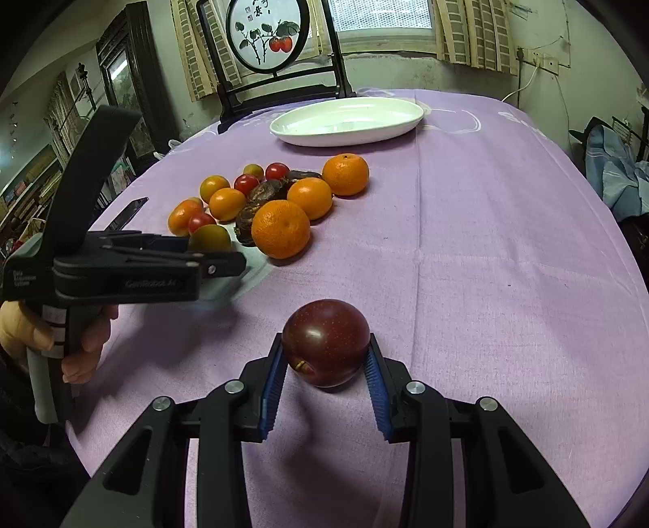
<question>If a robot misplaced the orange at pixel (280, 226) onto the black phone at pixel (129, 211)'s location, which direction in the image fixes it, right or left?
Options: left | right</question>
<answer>right</answer>
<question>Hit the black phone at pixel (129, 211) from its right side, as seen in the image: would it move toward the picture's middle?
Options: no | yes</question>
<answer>no</answer>
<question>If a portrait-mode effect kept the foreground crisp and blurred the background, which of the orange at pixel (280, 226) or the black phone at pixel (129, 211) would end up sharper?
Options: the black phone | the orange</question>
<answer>the orange</answer>
